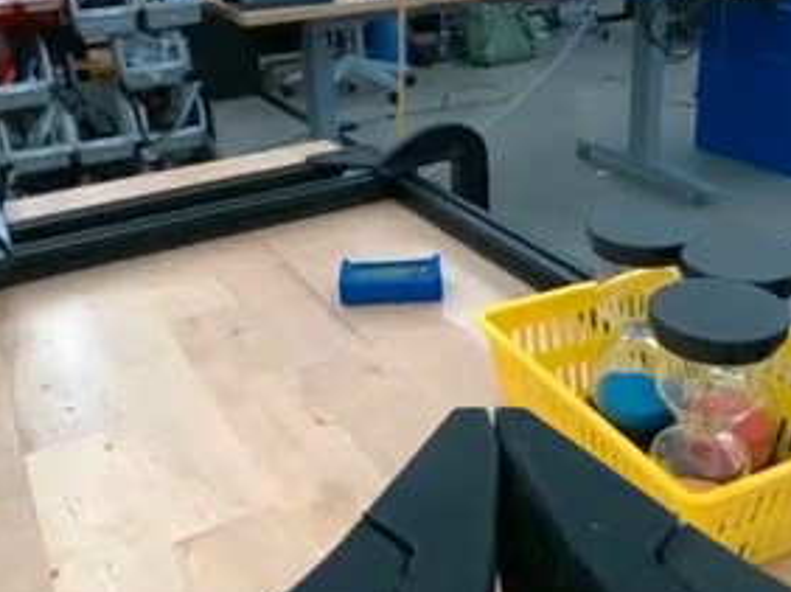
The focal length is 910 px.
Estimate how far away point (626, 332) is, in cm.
40.0
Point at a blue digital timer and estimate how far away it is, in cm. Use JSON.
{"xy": [405, 281], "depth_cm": 54.4}
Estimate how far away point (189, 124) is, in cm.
215.1
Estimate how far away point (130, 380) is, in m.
0.489
